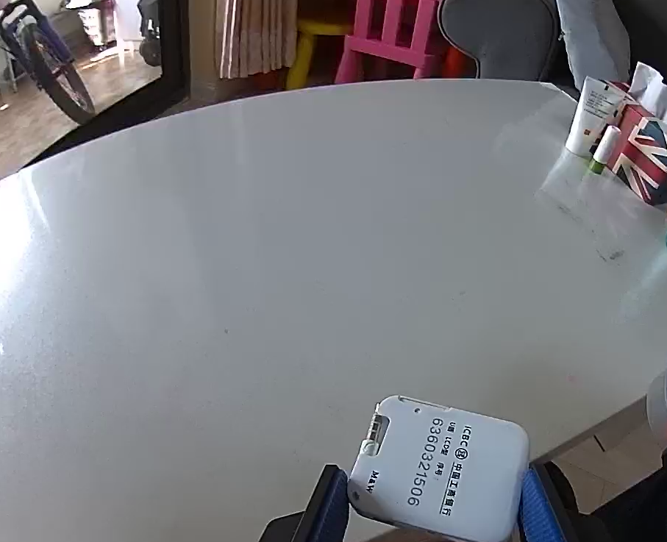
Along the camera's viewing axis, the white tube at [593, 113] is 48.7 centimeters out.
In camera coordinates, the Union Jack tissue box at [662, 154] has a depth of 43.0 centimeters.
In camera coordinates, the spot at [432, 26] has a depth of 111.6 centimeters.
